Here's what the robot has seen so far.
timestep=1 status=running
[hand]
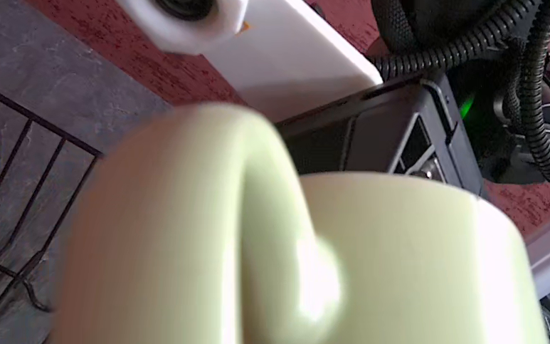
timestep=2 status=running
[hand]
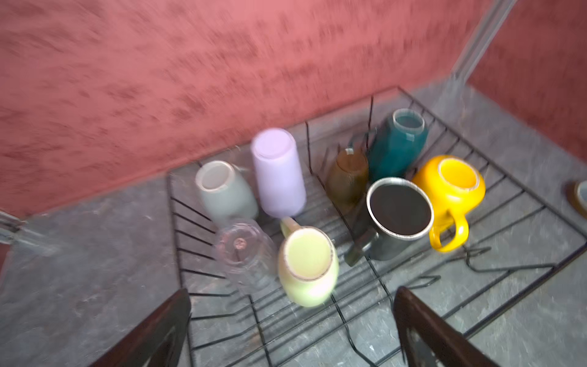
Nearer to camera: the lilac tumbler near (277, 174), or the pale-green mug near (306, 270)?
The pale-green mug is the nearer one.

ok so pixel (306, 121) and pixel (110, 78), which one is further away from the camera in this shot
My answer is pixel (306, 121).

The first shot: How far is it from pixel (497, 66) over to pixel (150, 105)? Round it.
Straight line: 55 cm.

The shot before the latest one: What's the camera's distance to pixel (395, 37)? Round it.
Pixel (395, 37) sits about 21 cm away.

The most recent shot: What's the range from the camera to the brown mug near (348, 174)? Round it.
Roughly 32 cm.

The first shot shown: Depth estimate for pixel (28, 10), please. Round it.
It's about 70 cm away.

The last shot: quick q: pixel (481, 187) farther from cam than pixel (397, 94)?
No.

